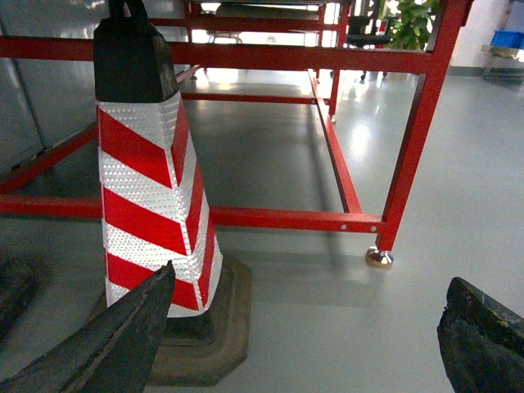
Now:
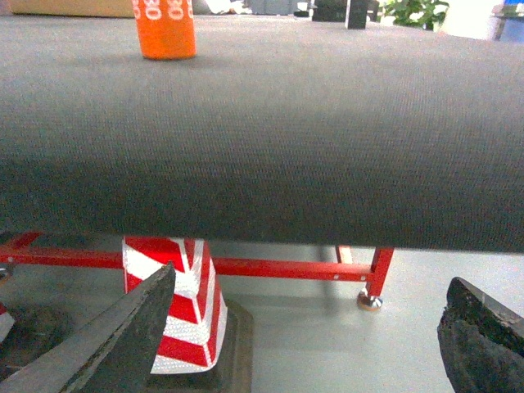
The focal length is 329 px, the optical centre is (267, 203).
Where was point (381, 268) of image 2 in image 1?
[394, 219]
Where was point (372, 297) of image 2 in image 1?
[382, 252]
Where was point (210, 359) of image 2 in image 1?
[201, 301]
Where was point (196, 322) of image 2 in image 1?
[184, 253]
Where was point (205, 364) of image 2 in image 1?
[196, 308]
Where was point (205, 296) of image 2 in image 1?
[196, 227]
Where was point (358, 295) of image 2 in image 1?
[367, 252]
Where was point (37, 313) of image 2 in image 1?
[10, 260]
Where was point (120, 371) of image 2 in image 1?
on the gripper
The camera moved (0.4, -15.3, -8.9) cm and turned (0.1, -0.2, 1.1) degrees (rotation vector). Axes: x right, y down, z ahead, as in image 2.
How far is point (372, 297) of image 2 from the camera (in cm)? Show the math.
In image 1: (382, 252)
Lens distortion: small
With the camera's turn undone = (382, 252) rotated by (-0.1, 0.2, -1.1) degrees = (384, 250)
Parallax in y = 250 − 297 = -47 px
Pixels from centre = 250 − 203 = 47 px
Depth = (focal length × move down − pixels from centre × move ahead) / parallax = (329 × (-15.3) − 47 × (-8.9)) / (-47) = (-5033.7 − (-418.3)) / (-47) = -4615.4 / (-47) = 98.2 cm
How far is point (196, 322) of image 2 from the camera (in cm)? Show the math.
In image 1: (184, 253)
Lens distortion: small
With the camera's turn undone = (184, 253) rotated by (-0.1, 0.2, -1.1) degrees = (186, 255)
Parallax in y = 255 − 322 = -67 px
Pixels from centre = 255 − 203 = 52 px
Depth = (focal length × move down − pixels from centre × move ahead) / parallax = (329 × (-15.3) − 52 × (-8.9)) / (-67) = (-5033.7 − (-462.8)) / (-67) = -4570.9 / (-67) = 68.2 cm
